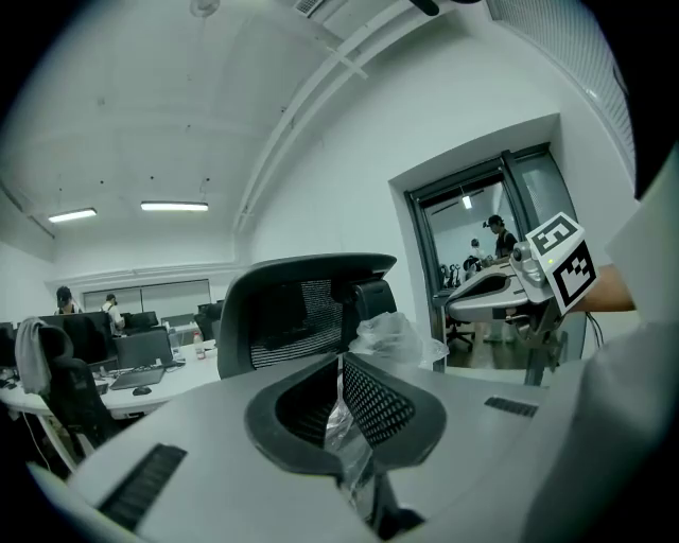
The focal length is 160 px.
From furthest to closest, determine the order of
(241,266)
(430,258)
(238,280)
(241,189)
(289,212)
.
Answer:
(241,266) > (241,189) > (289,212) > (430,258) > (238,280)

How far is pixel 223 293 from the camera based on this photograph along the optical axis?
3204mm

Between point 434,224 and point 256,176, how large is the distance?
2.232 meters

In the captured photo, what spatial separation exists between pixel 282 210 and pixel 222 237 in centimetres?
212.1

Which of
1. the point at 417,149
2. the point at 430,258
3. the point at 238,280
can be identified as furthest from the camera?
the point at 430,258

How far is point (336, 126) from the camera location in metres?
1.306

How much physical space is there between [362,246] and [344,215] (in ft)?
1.116

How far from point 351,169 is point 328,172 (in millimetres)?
330

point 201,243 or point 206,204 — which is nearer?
point 206,204

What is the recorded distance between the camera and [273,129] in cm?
168.5

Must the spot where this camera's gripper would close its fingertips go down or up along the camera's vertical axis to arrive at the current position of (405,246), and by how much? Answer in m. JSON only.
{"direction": "up", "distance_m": 0.218}

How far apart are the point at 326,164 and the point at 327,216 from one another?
56.6 cm

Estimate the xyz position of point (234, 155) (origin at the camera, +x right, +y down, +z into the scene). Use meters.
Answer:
(-1.643, -1.831, 1.912)

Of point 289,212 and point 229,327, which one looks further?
point 289,212

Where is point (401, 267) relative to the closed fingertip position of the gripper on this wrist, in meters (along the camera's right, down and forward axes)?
(0.396, -0.080, 0.900)

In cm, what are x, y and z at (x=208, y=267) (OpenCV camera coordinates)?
(-285.0, -9.0, 290.6)

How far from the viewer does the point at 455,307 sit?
0.594 ft

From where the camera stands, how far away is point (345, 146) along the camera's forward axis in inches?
49.40

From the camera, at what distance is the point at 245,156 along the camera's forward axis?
6.567 ft

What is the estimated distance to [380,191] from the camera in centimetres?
105.8

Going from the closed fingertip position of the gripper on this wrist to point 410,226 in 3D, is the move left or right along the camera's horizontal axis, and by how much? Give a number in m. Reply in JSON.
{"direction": "right", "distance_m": 0.506}

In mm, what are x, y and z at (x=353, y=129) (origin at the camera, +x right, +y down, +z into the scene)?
(125, -1282, 1161)

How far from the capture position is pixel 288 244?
84.93 inches

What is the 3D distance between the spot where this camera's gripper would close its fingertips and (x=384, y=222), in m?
1.079

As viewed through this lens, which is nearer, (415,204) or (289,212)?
(415,204)

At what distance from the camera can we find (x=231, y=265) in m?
3.275

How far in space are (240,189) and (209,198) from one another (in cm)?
77.8
